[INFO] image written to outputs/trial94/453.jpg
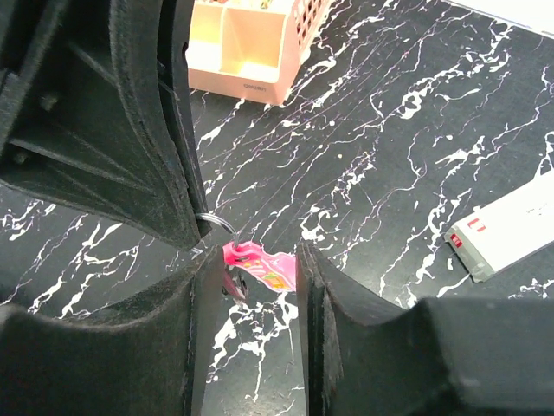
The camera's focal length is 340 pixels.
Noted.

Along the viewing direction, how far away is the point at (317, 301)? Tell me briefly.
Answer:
8.6 cm from the camera.
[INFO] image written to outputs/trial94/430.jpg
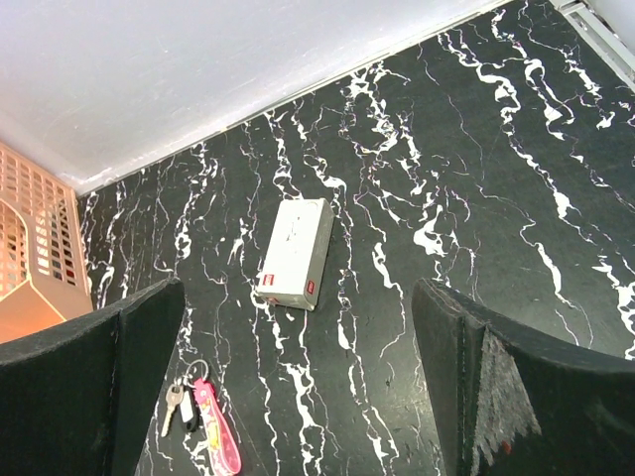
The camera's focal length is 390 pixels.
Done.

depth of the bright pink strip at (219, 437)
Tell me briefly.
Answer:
I'd estimate 38.0 cm.
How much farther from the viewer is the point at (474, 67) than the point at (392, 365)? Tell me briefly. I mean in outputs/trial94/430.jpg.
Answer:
Around 11.9 cm, I think.
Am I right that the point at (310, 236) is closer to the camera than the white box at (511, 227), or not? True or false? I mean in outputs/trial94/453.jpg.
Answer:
false
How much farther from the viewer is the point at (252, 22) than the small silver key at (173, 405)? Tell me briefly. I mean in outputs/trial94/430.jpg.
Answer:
I'd say 9.0 cm.
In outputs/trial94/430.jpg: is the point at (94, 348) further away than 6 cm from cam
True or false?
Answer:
true
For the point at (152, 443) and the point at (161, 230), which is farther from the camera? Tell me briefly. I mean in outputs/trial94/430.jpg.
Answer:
The farther one is the point at (161, 230).
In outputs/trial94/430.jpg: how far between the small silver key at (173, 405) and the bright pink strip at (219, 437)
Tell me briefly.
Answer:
The distance is about 7.1 cm.
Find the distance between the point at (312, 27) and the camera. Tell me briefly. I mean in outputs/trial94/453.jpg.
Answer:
That's 47.3 cm.
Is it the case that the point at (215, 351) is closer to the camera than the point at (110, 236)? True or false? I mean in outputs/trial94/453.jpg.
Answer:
true
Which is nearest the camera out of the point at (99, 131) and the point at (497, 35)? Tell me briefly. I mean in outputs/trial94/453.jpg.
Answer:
Looks like the point at (99, 131).
